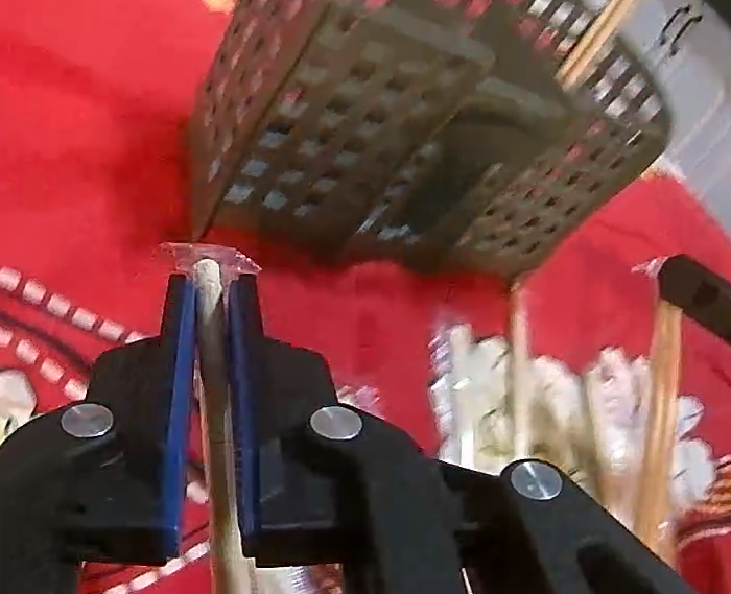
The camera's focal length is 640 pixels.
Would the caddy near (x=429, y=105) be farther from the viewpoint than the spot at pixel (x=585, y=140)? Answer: No.
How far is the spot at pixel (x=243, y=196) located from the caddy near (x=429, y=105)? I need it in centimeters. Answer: 7.3
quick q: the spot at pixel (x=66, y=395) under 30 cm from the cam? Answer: Yes.
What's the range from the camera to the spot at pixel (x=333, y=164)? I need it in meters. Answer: 0.220
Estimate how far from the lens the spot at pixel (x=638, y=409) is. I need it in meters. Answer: 0.322
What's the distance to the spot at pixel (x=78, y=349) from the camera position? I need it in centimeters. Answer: 17.7
